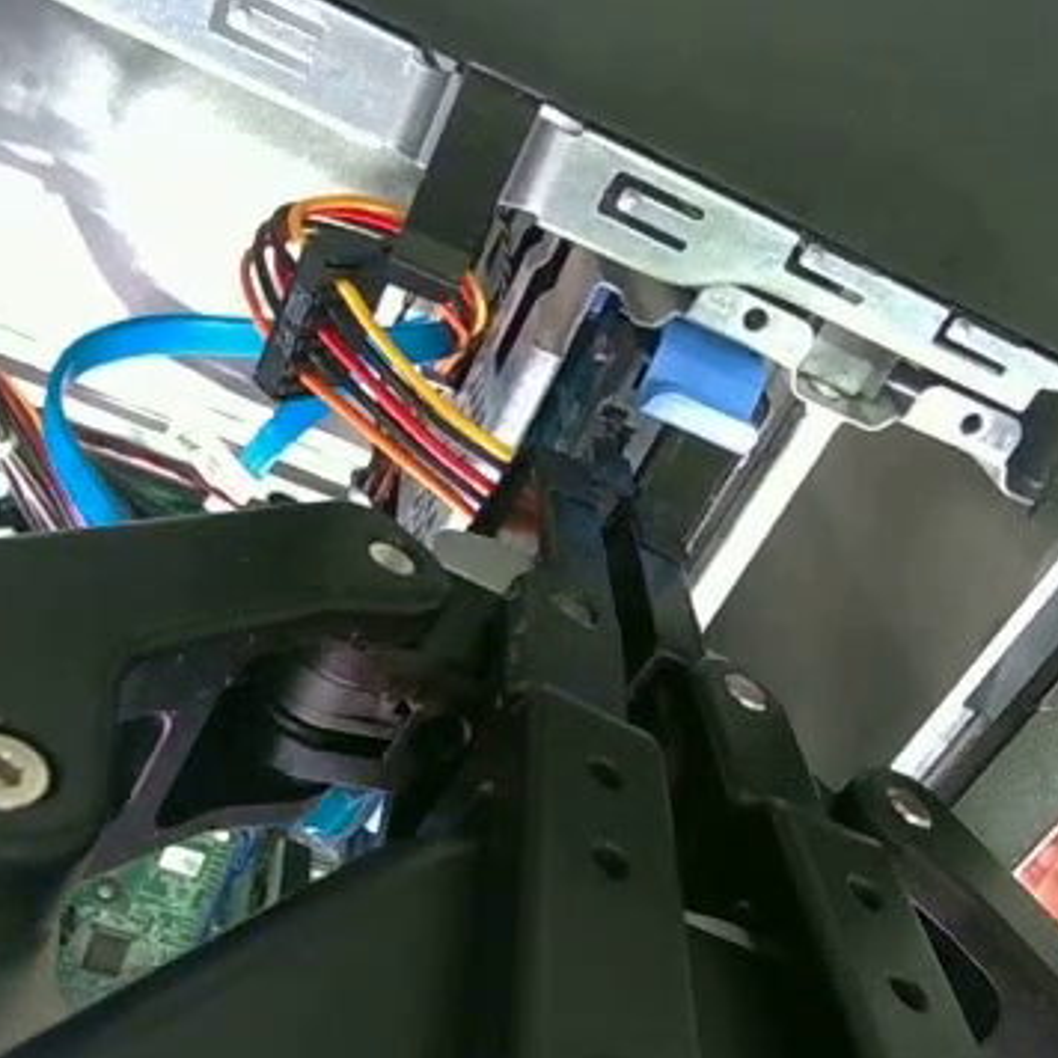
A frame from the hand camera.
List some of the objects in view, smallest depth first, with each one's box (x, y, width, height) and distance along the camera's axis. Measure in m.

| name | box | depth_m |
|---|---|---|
| blue plastic latch | [639, 318, 128, 137] | 0.159 |
| green circuit board | [59, 832, 197, 175] | 0.408 |

